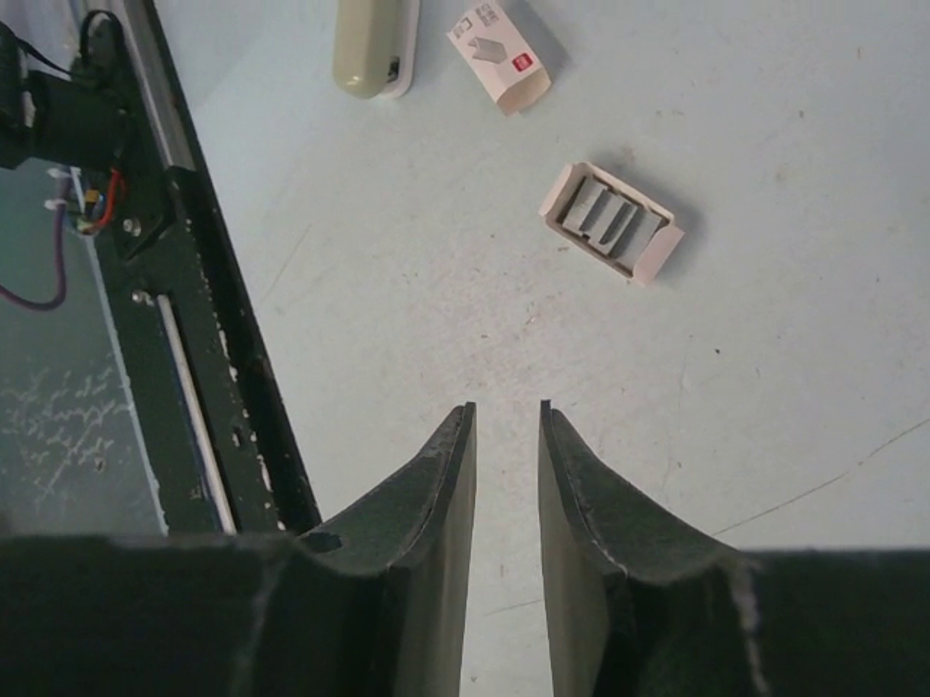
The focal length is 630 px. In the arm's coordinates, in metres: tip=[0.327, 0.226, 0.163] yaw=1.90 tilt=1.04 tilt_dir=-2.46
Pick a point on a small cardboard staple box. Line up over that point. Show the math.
Small cardboard staple box: at (637, 267)
Where the gripper would land: (678, 401)
Gap right in the picture ~ -0.013 m
Gap up in the picture ~ 0.060 m
Picture right, in the arm's axes = (cos(yaw), sin(yaw)) = (cos(1.90), sin(1.90)) = (-0.323, 0.946)
Picture up, in the arm's axes = (-sin(yaw), cos(yaw)) = (-0.946, -0.323)
Move = gap right * picture right + gap up * picture up = -0.013 * (-0.323, 0.946) + 0.060 * (-0.946, -0.323) = (-0.053, -0.032) m
New position = tip + move = (0.327, 0.226) + (-0.053, -0.032) = (0.274, 0.194) m
Length of the move = sqrt((-0.053)**2 + (-0.032)**2) = 0.062 m
Lined up to begin with (within 0.02 m)? 0.062 >= 0.02, so no
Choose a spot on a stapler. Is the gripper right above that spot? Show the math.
Stapler: at (359, 68)
Where the gripper would land: (678, 401)
Gap right in the picture ~ -0.156 m
Gap up in the picture ~ 0.175 m
Picture right, in the arm's axes = (cos(yaw), sin(yaw)) = (cos(1.90), sin(1.90)) = (-0.323, 0.946)
Picture up, in the arm's axes = (-sin(yaw), cos(yaw)) = (-0.946, -0.323)
Move = gap right * picture right + gap up * picture up = -0.156 * (-0.323, 0.946) + 0.175 * (-0.946, -0.323) = (-0.115, -0.204) m
New position = tip + move = (0.327, 0.226) + (-0.115, -0.204) = (0.212, 0.022) m
Length of the move = sqrt((-0.115)**2 + (-0.204)**2) = 0.234 m
Lined up (within 0.02 m)? 0.234 >= 0.02, so no
